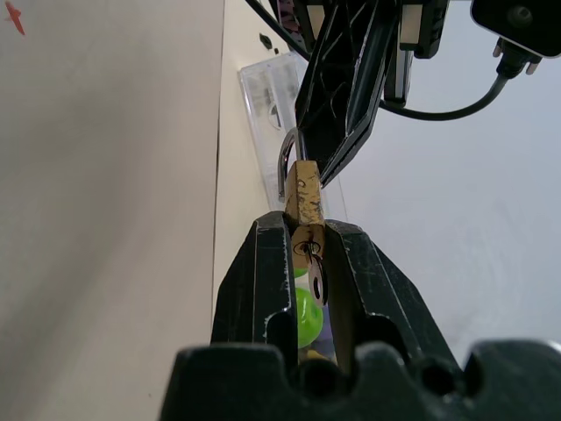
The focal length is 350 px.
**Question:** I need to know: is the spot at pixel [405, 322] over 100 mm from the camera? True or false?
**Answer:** False.

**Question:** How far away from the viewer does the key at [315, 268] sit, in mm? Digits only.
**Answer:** 93

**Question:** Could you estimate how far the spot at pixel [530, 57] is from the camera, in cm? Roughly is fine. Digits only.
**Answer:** 13

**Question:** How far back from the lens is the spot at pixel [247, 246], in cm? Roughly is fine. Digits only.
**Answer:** 8

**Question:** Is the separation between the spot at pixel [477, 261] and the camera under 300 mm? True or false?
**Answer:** False.

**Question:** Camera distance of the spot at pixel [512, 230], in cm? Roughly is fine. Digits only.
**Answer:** 63

